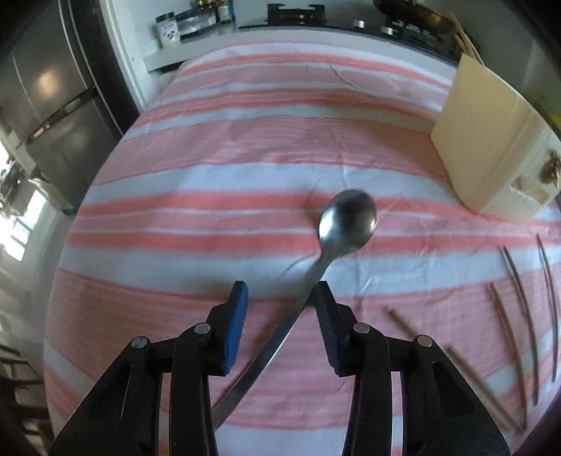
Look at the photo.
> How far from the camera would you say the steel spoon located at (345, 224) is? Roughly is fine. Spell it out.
Thirteen centimetres
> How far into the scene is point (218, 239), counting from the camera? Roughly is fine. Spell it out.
Fourteen centimetres
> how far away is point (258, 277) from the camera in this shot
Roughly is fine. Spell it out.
Thirteen centimetres
